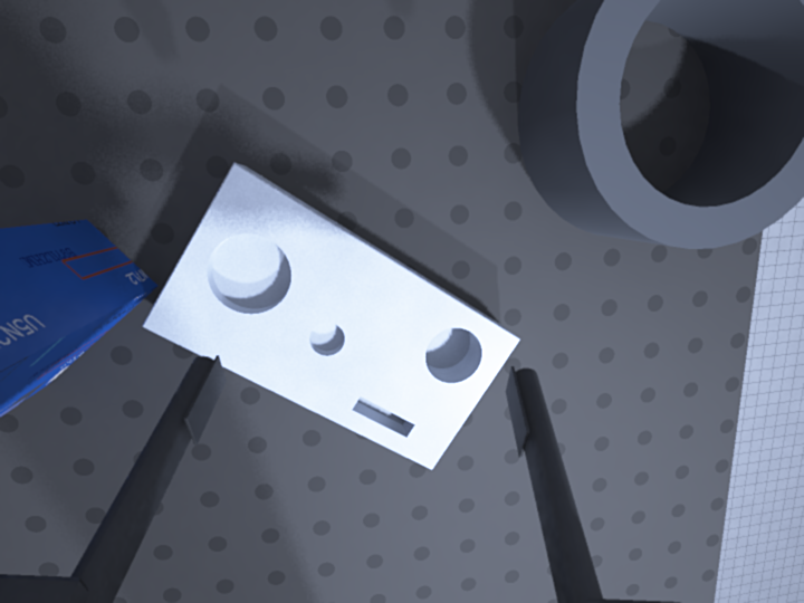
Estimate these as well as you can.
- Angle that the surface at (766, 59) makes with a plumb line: 0 degrees
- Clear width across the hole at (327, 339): 0.014 m
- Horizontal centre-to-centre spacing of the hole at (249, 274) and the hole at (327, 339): 0.038 m
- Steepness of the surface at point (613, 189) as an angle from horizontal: 0 degrees
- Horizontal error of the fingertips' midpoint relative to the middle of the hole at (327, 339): 0.013 m
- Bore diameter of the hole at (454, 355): 0.025 m
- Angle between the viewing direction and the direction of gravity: 16 degrees
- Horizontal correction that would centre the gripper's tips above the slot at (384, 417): 0.045 m
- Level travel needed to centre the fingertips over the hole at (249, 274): 0.042 m
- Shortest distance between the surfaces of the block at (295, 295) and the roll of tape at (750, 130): 0.055 m
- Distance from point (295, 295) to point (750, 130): 0.195 m
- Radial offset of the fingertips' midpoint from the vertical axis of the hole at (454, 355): 0.045 m
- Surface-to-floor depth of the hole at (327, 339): 0.006 m
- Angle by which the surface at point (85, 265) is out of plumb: 0 degrees
